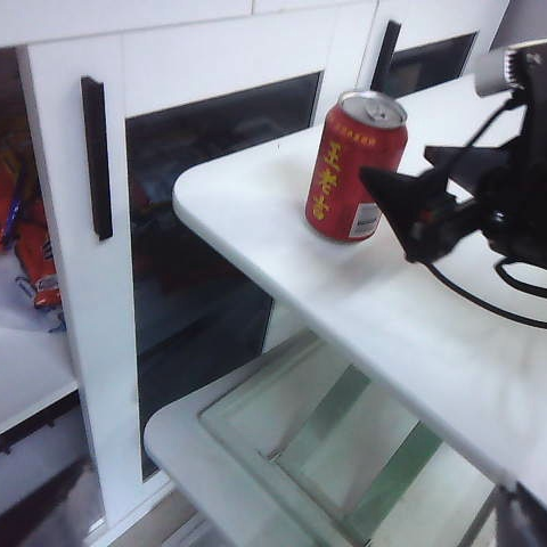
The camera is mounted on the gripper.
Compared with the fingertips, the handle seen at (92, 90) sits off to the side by 17.6 centimetres to the left.
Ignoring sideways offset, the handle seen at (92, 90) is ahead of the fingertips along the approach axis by 32.7 centimetres.
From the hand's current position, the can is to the right.
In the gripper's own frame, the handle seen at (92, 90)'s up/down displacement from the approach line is 1.4 centimetres up.
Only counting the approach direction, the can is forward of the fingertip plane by 30.6 centimetres.
